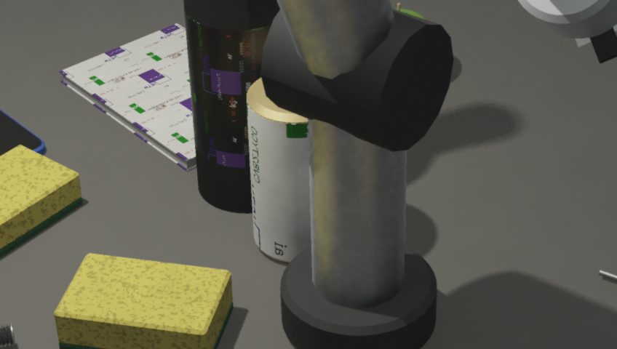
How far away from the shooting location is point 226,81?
102.2 centimetres

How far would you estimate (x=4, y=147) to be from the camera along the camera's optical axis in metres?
1.147

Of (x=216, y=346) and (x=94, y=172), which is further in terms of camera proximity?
(x=94, y=172)

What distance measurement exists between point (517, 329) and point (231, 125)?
0.788 ft

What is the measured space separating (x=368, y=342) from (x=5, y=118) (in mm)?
400

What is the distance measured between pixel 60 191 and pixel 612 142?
415 millimetres

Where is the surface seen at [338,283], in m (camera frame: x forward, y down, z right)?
(0.933, 0.067, 0.019)

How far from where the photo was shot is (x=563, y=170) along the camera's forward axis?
1.119m

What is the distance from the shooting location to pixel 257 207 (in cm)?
102.2

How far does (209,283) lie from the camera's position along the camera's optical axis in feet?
3.177

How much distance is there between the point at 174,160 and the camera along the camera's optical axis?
114.0 centimetres

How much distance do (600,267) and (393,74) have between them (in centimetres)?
27.5

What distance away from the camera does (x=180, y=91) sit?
3.950ft

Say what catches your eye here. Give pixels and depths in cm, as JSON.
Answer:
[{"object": "sponge", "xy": [143, 305], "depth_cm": 95.2}]

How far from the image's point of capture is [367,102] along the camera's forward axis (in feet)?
2.723

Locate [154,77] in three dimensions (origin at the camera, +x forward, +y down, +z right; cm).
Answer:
(122.2, -7.8, -12.4)

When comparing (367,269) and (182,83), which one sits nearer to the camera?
(367,269)
